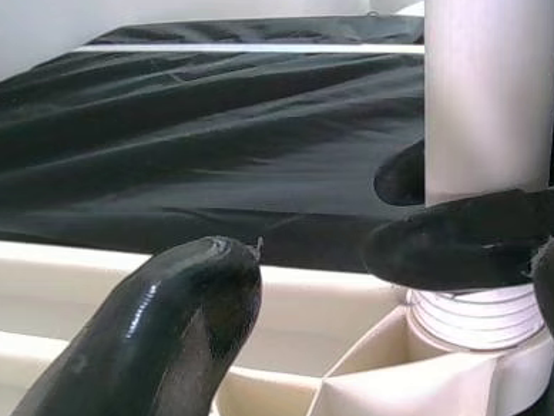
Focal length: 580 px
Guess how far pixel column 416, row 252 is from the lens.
143 mm
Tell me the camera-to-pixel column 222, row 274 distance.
84 mm
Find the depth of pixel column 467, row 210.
138 mm
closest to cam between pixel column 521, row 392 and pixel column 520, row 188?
pixel column 520, row 188
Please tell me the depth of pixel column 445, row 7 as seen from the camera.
133 mm
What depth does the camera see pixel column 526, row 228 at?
132 mm
